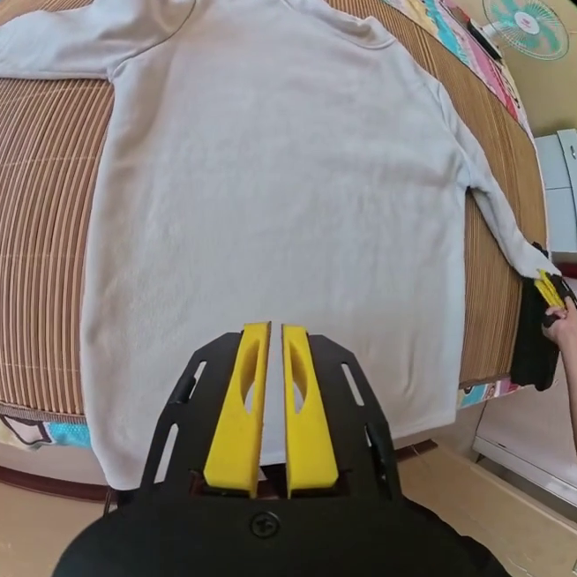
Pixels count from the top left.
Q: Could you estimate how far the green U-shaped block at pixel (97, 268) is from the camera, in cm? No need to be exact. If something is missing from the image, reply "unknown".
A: unknown
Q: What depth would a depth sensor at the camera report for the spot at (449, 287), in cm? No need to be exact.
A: 36
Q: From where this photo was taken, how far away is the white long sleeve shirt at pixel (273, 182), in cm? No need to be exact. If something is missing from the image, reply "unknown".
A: 26
